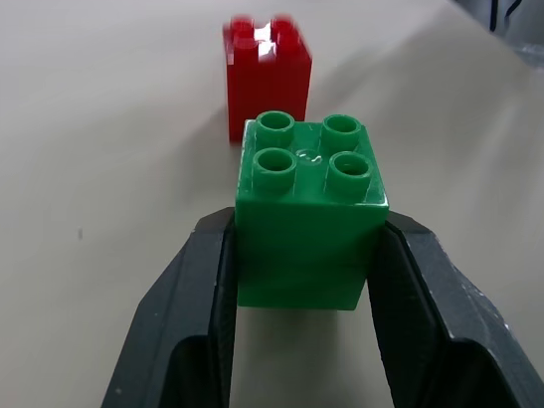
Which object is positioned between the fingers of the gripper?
The green toy block is between the fingers of the gripper.
So how much further back is the surface at 444,160 than the green cube at 307,220, then, in cm? No need to be exact. Answer in a sentence.
The surface at 444,160 sits deeper in the scene than the green cube at 307,220, by 7 centimetres.
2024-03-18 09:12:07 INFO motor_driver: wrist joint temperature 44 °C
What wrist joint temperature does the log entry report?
The log entry reports a wrist joint temperature of 44 °C.
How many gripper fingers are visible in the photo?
There are two gripper fingers visible.
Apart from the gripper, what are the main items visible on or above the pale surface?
A green toy block and a red toy block.
Please estimate how far the green cube at 307,220 lies from the surface at 321,128. (in cm) No need to be exact. Answer in a sentence.
The actual distance between the green cube at 307,220 and the surface at 321,128 is close to 3 centimetres.
Of the surface at 336,323 and the surface at 375,43, which lies nearer to the camera? Answer in a sentence.
In the comparison between the surface at 336,323 and the surface at 375,43, the closer to the camera is the surface at 336,323.
